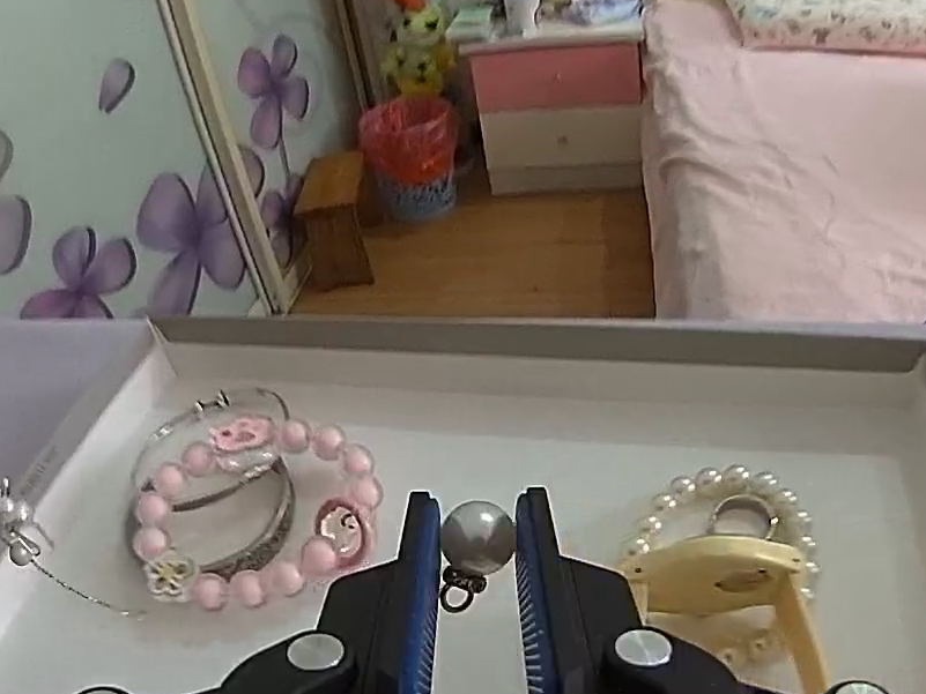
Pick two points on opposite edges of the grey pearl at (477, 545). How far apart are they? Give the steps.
Physical size ≈ 1.3 cm
Opposite edges: (477, 500), (477, 574)
Apparent size = 574 − 500 = 74 px
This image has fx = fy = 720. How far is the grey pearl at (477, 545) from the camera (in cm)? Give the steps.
Distance = focal length × physical size / apparent size = 720 × 1.3 / 74 = 12.6 cm
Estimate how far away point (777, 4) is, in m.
1.427
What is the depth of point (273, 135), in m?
1.645
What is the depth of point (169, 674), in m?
0.195
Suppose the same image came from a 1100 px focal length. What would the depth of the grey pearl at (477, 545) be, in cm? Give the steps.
Distance = focal length × physical size / apparent size = 1100 × 1.3 / 74 = 19.3 cm
